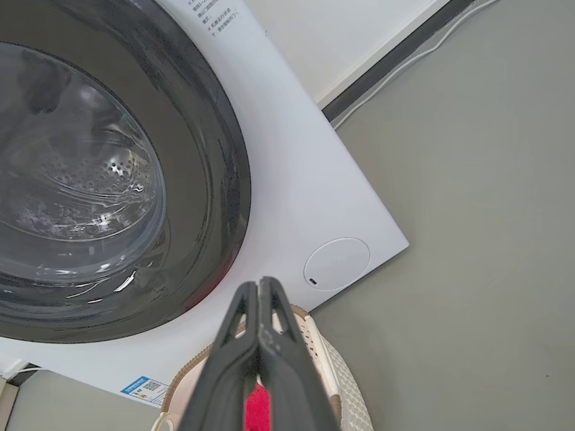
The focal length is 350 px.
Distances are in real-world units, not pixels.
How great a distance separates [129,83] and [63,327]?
37.7 cm

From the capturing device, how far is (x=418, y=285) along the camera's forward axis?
565 millimetres

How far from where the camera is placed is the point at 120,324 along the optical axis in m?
0.494

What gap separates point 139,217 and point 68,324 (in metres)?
0.203

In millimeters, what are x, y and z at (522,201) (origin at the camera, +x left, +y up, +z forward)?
(-340, 19, 541)

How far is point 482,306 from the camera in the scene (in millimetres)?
494

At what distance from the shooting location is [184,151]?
0.354 m

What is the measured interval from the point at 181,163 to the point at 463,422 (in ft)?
1.479

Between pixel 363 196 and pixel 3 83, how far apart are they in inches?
17.03

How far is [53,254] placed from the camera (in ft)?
1.472

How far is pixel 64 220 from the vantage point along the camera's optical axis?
434mm

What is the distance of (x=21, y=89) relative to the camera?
32.7cm

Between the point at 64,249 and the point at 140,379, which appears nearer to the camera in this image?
the point at 64,249

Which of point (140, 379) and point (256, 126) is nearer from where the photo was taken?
point (256, 126)

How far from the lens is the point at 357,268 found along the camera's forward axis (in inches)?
22.97

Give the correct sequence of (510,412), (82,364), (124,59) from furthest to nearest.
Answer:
(82,364) → (510,412) → (124,59)

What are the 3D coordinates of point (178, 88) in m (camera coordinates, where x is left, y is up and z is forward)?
(0.099, 0.115, 0.312)

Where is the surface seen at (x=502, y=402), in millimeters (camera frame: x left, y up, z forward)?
(-250, -219, 420)

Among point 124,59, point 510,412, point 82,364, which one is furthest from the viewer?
point 82,364

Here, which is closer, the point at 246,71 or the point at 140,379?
the point at 246,71

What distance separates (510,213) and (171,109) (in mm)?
496

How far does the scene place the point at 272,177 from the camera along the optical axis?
436mm

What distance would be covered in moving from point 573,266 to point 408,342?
22.6cm
